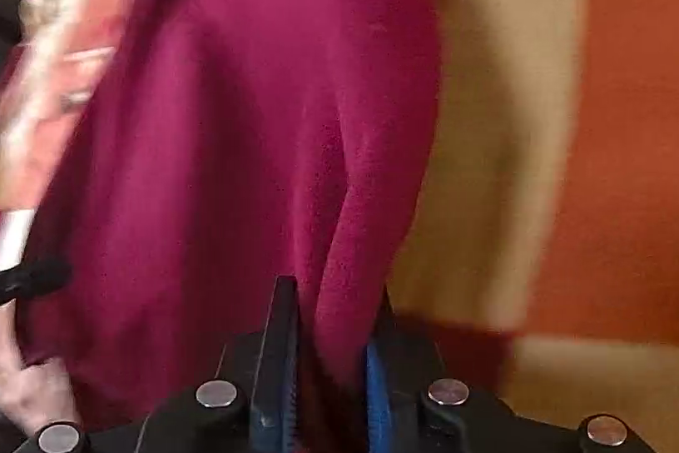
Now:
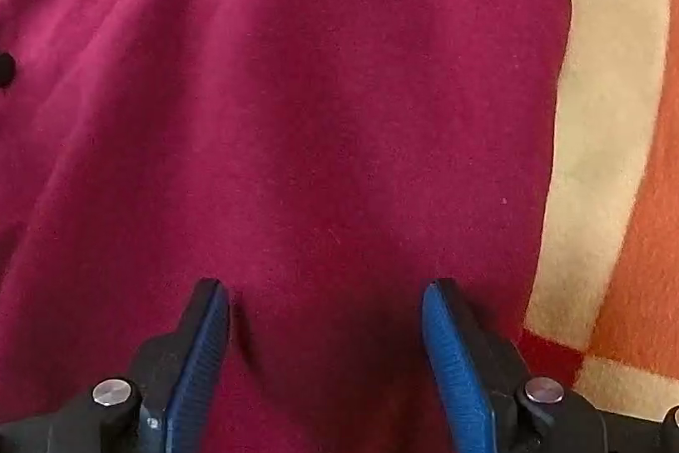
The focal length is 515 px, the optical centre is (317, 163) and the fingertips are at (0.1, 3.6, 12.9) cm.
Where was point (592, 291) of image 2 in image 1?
[523, 271]
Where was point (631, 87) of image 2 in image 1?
[550, 57]
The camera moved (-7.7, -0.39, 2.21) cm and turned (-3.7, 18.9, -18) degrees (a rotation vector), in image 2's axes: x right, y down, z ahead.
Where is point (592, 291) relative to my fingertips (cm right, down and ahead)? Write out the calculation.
Same point in image 1: (523, 271)
Lens distortion: too large to triangulate
Estimated depth ≈ 13.0 cm
Right of the camera ≈ 7.9 cm
Down from the camera ≈ 3.7 cm
From the fingertips = (right, down, depth) − fingertips = (7.9, 3.7, 13.0) − (0.1, 3.6, 12.9) = (7.8, 0.1, 0.1) cm
Between the fingers? no
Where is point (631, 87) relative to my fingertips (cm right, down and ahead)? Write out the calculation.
Same point in image 1: (550, 57)
Lens distortion: too large to triangulate
Estimated depth ≈ 15.6 cm
Right of the camera ≈ 11.1 cm
Down from the camera ≈ -2.7 cm
From the fingertips = (right, down, depth) − fingertips = (11.1, -2.7, 15.6) − (0.1, 3.6, 12.9) = (11.0, -6.3, 2.7) cm
Between the fingers? no
